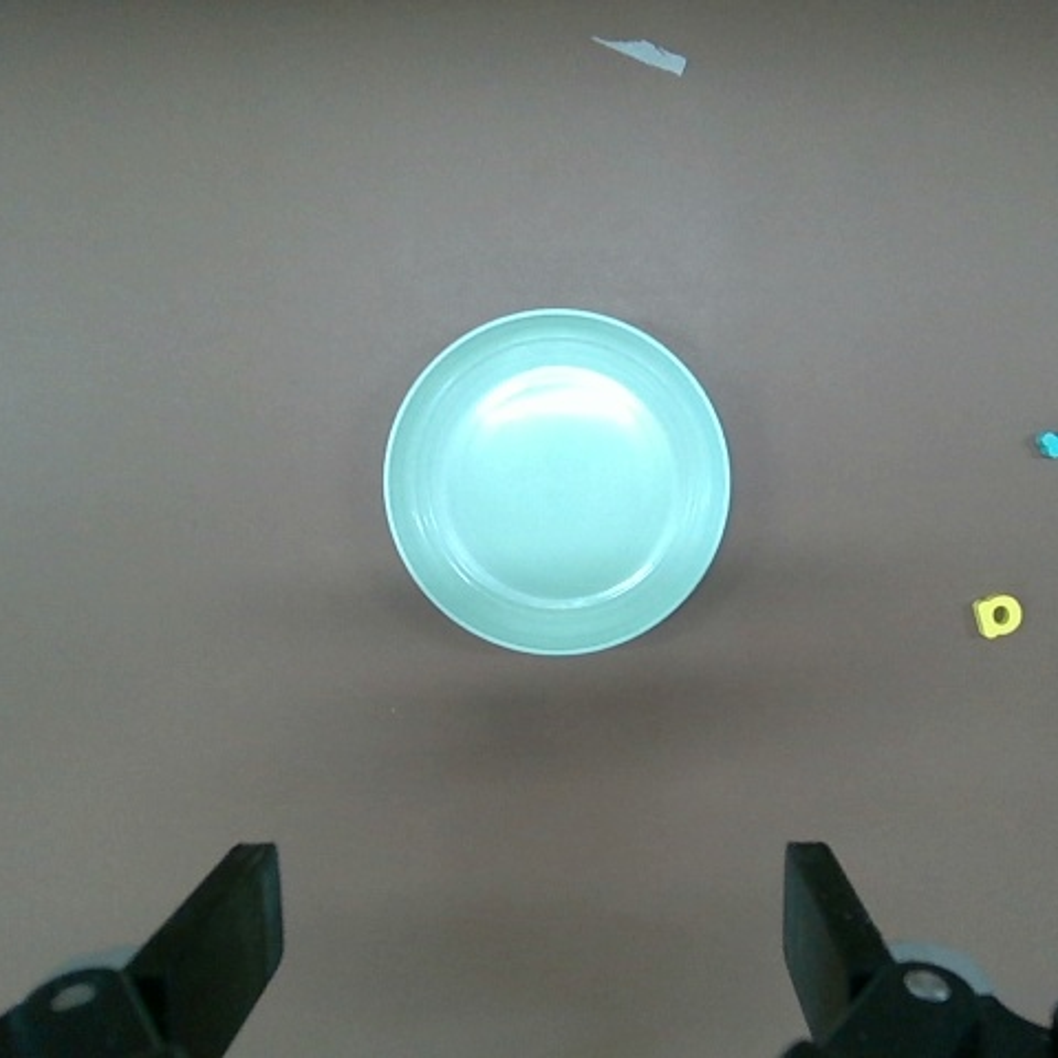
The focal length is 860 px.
- Along the viewing direction, how far away is the green plate? Round it.
- 0.51 m.
- Tell me how wide the green plate is. Round it.
- 0.20 m.
